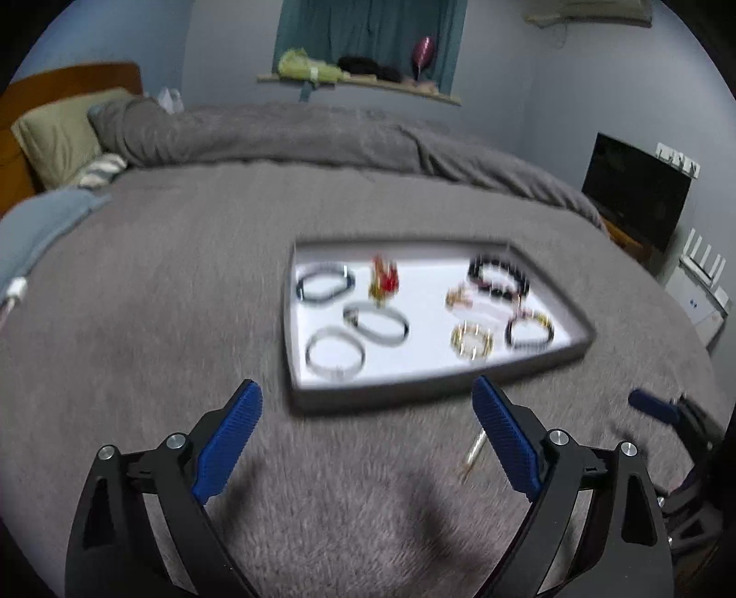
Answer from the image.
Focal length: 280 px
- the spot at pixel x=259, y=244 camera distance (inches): 13
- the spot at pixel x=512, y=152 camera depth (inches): 83
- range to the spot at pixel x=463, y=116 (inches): 75
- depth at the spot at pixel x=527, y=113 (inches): 71
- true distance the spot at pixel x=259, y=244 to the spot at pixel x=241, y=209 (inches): 5
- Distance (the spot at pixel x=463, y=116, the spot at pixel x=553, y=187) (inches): 66
